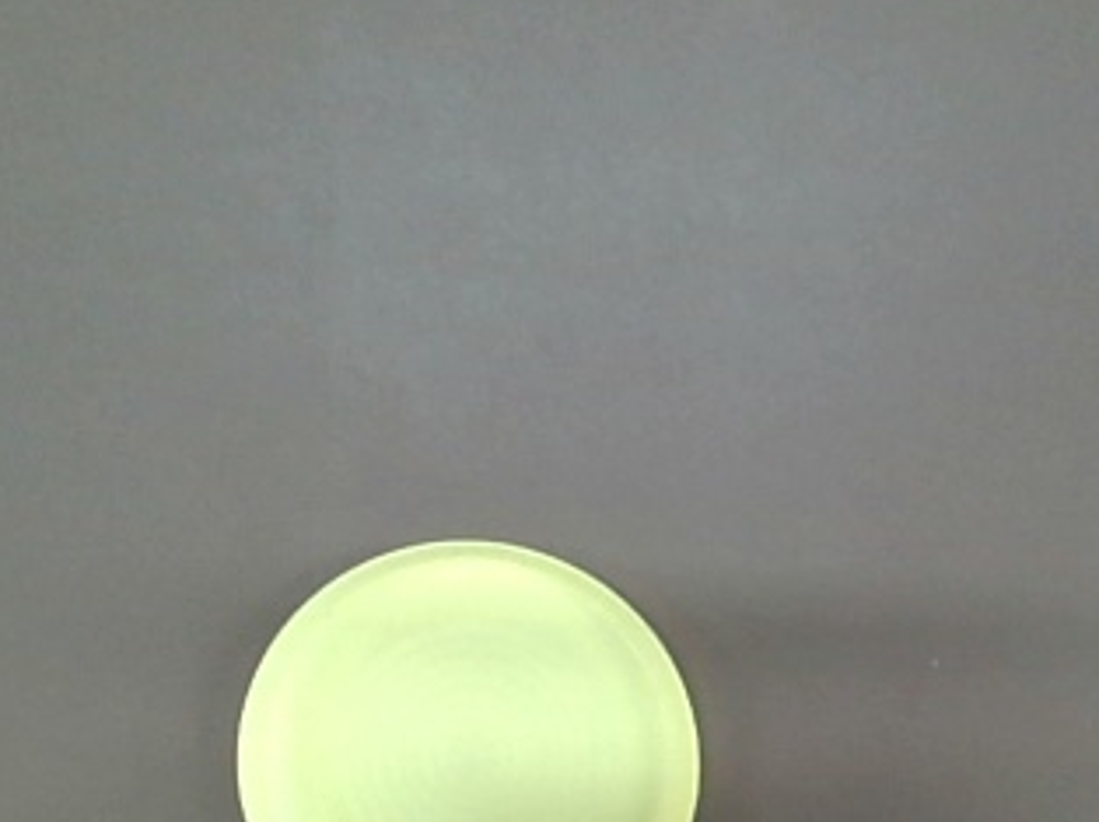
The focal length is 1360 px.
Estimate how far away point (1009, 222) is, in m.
0.53
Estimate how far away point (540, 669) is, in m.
0.56
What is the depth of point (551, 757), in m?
0.56
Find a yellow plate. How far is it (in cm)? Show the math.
Location: (470, 739)
Endpoints: (239, 764), (698, 764)
Size in the image = 698 - 239 = 459 px
Physical size ~ 18.6 cm
Depth = focal length * physical size / size in the image = 1360 * 18.6 / 459 = 55.1 cm
